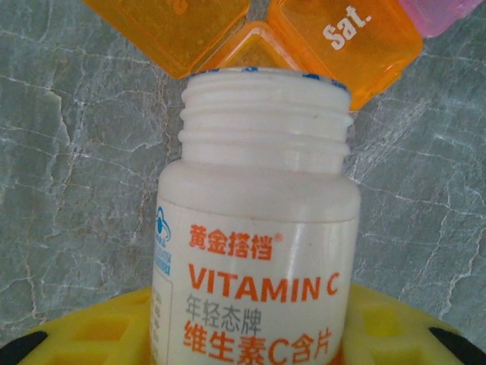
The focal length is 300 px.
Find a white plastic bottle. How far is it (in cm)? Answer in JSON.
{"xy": [259, 207], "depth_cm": 5.2}
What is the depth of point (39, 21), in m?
0.097
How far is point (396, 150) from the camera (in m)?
0.114
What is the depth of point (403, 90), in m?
0.108
